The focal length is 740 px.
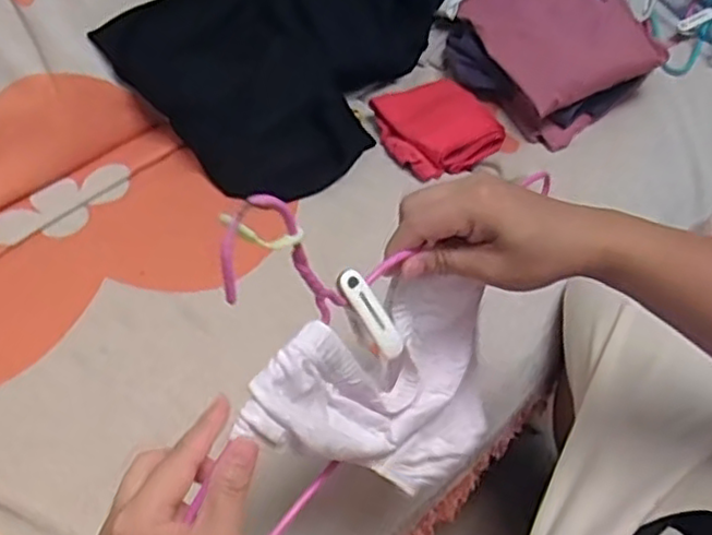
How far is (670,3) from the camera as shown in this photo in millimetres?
965

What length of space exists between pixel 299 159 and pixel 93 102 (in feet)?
0.854

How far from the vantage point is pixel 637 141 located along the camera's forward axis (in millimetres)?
868

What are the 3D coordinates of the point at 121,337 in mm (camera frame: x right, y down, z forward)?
(-232, 70, 731)

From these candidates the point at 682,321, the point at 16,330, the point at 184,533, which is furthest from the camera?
the point at 16,330

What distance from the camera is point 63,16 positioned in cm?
86.4

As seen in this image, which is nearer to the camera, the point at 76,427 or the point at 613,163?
the point at 76,427

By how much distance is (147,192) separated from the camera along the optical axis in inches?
34.28

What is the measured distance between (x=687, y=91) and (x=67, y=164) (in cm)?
75.0

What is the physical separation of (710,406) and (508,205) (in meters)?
0.286

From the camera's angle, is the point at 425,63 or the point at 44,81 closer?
the point at 44,81

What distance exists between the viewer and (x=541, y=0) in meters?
0.872

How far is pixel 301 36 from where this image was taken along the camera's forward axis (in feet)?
3.058

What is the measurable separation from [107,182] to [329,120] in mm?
275

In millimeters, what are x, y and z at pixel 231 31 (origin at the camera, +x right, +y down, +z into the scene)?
(-151, -286, 893)

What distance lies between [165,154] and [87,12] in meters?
0.190

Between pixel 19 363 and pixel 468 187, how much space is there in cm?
57.9

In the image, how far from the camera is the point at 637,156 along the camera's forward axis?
868 mm

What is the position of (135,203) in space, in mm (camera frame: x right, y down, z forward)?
(-259, -75, 866)

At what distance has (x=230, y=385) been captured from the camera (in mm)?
725

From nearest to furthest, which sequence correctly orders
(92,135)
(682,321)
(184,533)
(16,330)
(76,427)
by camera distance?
1. (184,533)
2. (682,321)
3. (76,427)
4. (16,330)
5. (92,135)

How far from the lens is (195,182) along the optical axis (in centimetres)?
86.1
